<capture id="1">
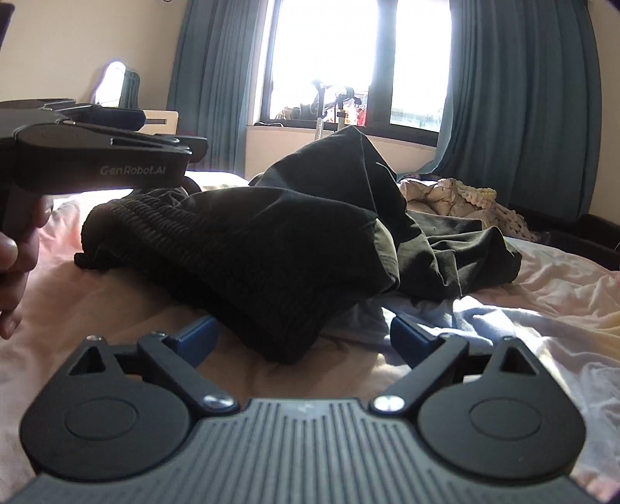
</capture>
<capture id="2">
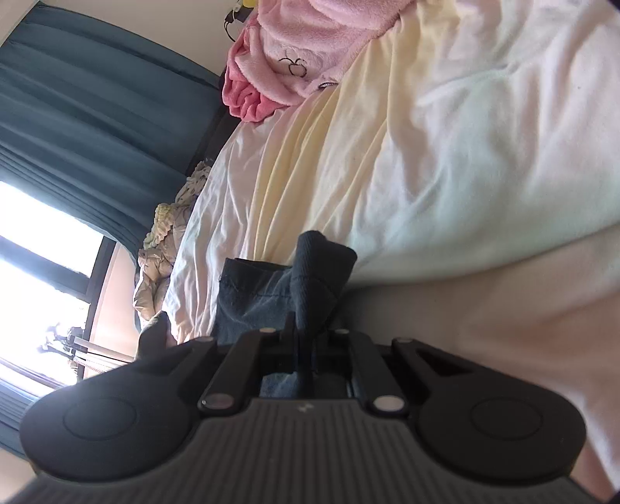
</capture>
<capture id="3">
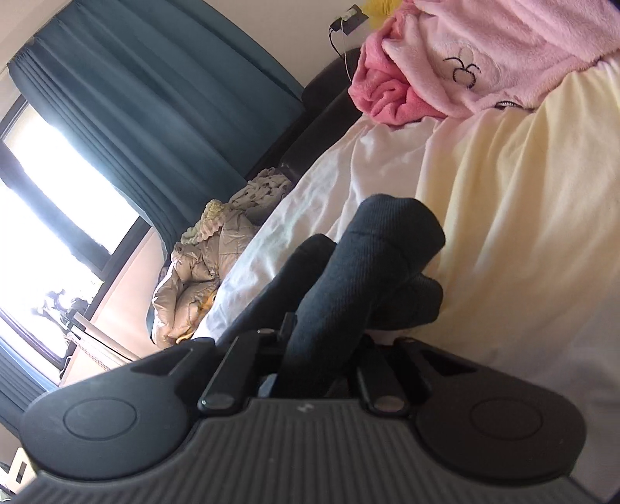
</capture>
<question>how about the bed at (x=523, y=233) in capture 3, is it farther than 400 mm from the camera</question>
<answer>No</answer>
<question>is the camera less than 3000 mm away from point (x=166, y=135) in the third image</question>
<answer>Yes</answer>
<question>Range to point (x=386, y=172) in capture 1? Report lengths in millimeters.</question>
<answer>398</answer>
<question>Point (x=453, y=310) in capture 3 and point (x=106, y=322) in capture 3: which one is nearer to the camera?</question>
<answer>point (x=453, y=310) in capture 3</answer>
